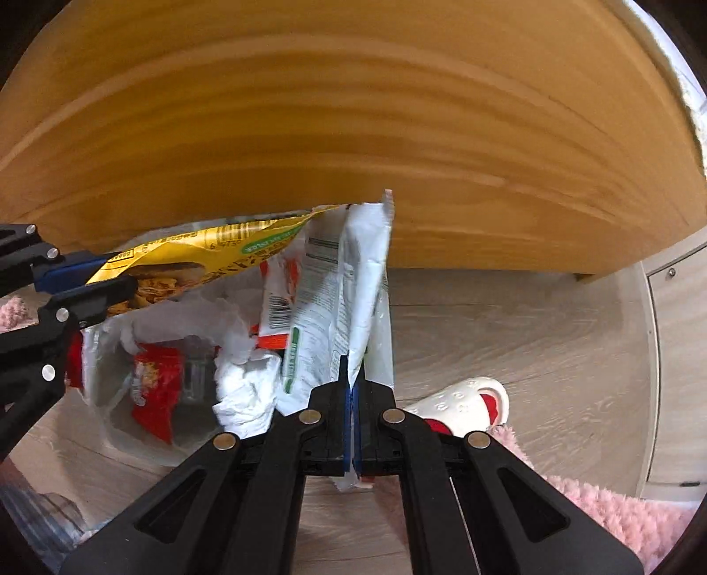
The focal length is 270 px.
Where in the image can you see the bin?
(100, 376)

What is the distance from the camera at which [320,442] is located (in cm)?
7.4

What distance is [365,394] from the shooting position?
0.10m

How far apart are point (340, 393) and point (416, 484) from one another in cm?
4.9

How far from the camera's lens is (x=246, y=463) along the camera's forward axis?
0.213 ft

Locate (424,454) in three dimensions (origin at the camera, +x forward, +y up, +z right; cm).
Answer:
(6.3, -4.1, 2.0)

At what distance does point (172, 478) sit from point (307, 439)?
4.3 centimetres

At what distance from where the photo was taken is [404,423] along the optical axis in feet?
0.25

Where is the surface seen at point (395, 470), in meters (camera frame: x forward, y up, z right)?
(0.069, -0.050, 0.013)

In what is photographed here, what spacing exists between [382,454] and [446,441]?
2.1 centimetres

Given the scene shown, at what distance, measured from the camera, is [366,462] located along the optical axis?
6.8 centimetres

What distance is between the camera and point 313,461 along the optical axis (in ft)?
0.22

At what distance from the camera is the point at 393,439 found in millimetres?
76

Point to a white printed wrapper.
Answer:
(349, 283)

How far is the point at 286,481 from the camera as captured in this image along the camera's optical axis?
0.05 m

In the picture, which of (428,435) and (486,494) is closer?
(486,494)

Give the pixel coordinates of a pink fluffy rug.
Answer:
(619, 518)

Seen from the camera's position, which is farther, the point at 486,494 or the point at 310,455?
the point at 310,455

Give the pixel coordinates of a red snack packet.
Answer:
(153, 385)
